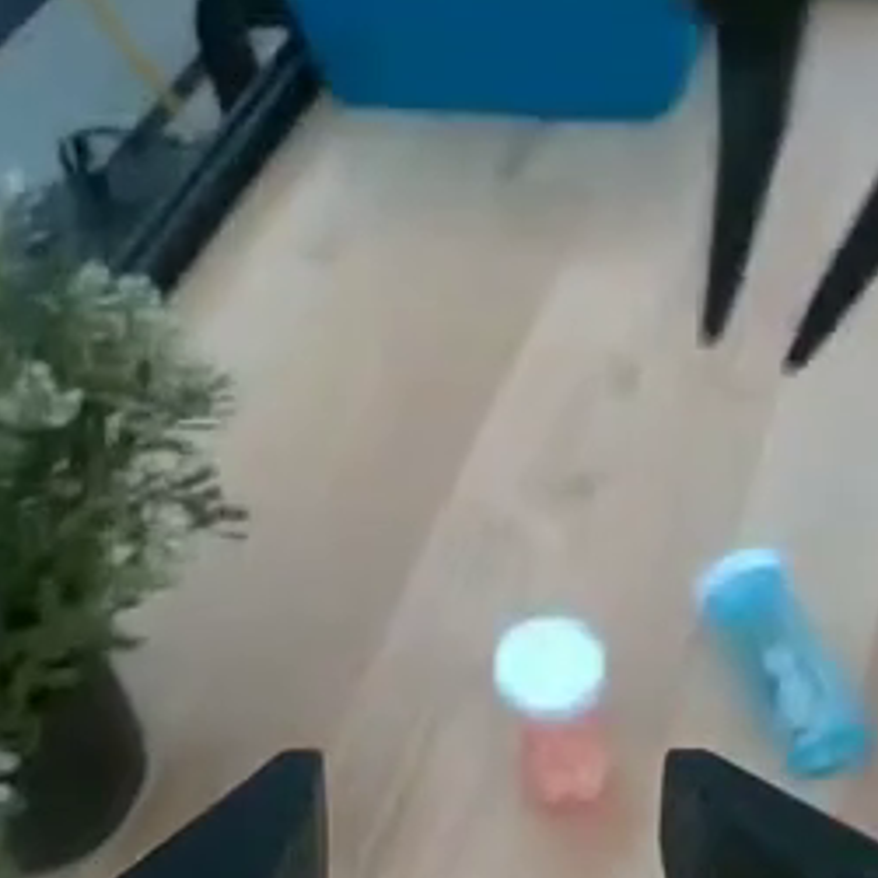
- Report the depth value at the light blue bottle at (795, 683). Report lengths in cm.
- It's roughly 30.0 centimetres from the lens.
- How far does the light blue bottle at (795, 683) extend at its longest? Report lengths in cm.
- I'd put the light blue bottle at (795, 683) at 6.4 centimetres.
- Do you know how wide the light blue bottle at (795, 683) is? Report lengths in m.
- Around 0.023 metres across.
